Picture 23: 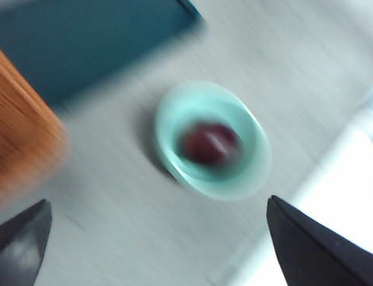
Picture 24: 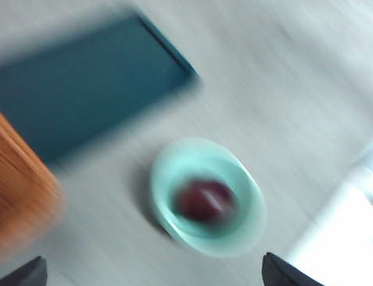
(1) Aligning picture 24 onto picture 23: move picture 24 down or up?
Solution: Up
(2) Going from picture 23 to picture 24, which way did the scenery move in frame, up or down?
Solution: Down
